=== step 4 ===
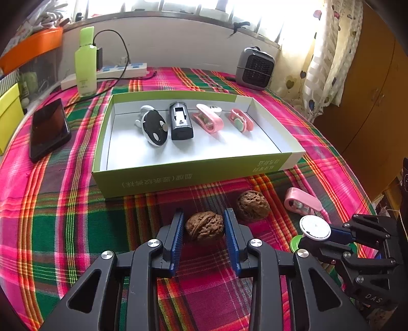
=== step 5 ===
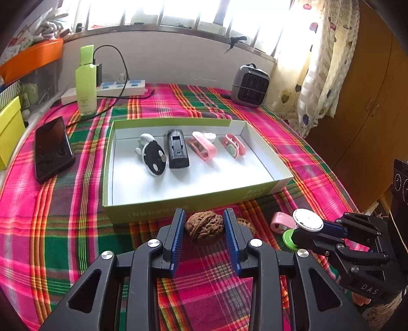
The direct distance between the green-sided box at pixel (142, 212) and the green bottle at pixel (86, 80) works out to 291mm.
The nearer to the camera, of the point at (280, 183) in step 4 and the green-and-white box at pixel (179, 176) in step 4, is the green-and-white box at pixel (179, 176) in step 4.
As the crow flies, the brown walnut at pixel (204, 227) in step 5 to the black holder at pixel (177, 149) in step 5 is 129mm.
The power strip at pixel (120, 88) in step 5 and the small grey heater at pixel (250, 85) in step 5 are 376mm apart.
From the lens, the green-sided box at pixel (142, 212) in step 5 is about 137mm away.
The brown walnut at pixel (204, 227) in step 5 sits 106mm from the camera.
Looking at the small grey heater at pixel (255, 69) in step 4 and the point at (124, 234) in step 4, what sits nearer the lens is the point at (124, 234) in step 4.
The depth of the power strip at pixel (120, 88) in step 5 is 323mm.
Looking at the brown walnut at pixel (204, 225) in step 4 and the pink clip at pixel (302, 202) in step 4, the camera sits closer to the brown walnut.
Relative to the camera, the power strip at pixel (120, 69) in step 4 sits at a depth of 296mm.
